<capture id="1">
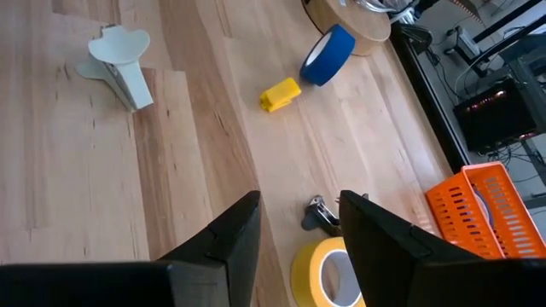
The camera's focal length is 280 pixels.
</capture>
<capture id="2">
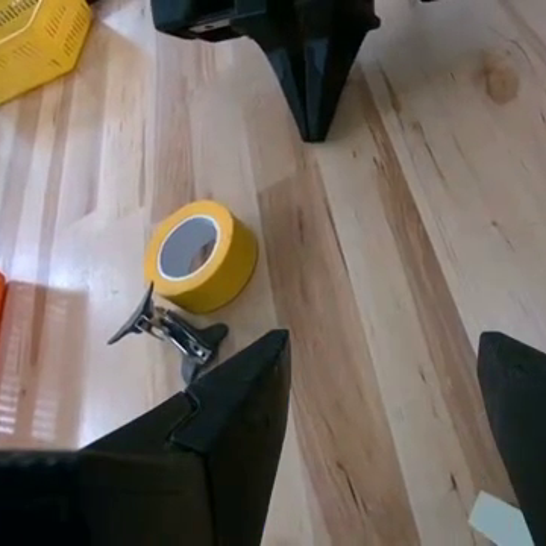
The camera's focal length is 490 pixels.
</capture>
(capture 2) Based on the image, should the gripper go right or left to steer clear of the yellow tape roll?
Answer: right
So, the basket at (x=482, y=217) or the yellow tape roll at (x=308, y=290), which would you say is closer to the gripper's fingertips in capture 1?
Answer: the yellow tape roll
